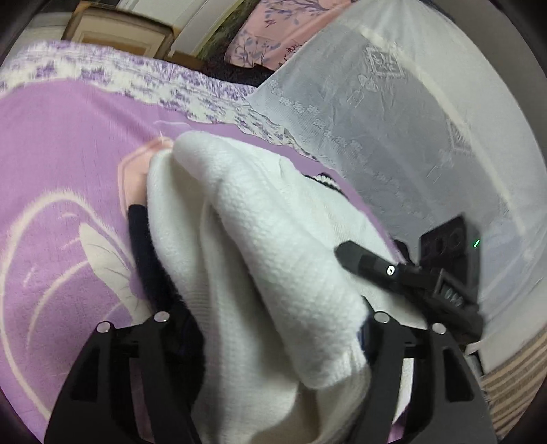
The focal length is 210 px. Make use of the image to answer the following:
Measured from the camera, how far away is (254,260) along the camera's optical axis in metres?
0.072

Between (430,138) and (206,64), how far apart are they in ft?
4.418

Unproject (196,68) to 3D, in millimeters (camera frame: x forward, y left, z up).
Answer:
(1022, 483, 1011)

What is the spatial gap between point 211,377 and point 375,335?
0.070m

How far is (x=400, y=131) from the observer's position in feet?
2.191

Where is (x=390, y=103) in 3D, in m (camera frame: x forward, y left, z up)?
(0.640, -0.473, 0.482)

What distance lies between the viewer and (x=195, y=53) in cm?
93.4

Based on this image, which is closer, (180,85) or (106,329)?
(106,329)

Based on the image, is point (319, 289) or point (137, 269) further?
point (137, 269)

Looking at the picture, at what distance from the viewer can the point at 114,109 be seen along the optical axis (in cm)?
16.4

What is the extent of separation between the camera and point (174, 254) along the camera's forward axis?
9.5 centimetres

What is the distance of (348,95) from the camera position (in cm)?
68.6

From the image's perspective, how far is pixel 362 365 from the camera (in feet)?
0.191

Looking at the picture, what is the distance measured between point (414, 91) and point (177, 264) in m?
0.967

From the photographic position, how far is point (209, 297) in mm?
82

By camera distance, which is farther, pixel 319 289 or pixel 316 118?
pixel 316 118

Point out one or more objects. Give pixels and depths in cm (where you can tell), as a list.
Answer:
- pink flowered pillow (269, 30)
- purple blanket (61, 164)
- white lace cloth (392, 119)
- white knit sweater (259, 232): 7.3 cm

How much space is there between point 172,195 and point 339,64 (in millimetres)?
894
